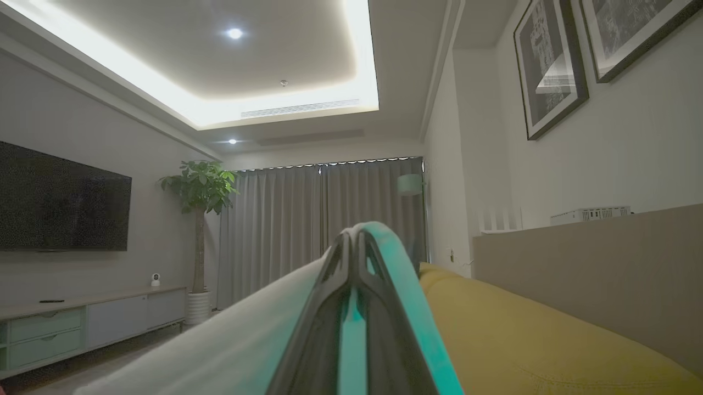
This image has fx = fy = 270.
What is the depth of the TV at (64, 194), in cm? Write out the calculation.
Real size ≈ 72.3 cm
Edge pixels: (64, 251), (65, 159)
Apparent size = √((65 - 64)² + (251 - 159)²) = 92 px
Depth = focal length · real size / apparent size = 270 · 72.3 / 92 = 212.2 cm
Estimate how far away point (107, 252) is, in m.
2.43
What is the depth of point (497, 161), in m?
1.70
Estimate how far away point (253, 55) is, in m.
2.30
